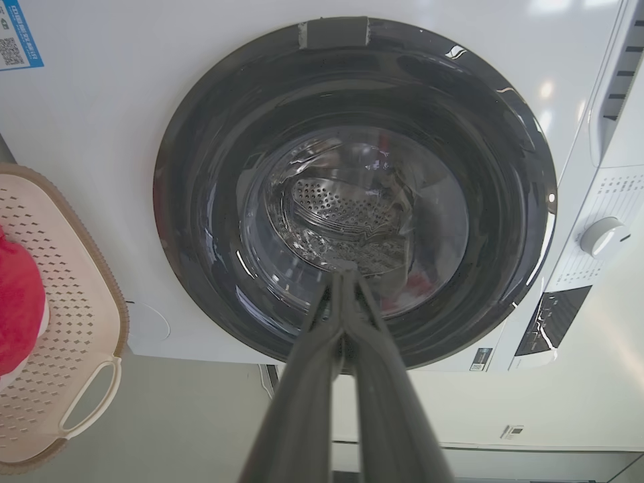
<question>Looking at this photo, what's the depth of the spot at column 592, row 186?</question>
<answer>35.6 centimetres</answer>
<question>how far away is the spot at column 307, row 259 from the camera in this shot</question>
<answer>46.7 centimetres</answer>
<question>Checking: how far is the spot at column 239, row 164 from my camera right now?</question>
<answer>37.1 centimetres</answer>
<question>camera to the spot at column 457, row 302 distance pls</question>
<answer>44.1 centimetres</answer>
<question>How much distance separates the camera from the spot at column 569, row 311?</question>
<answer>47.1 centimetres</answer>
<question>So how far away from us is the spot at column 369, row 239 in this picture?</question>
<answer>45.4 centimetres</answer>
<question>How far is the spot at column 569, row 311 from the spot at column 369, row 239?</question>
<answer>33.3 centimetres</answer>
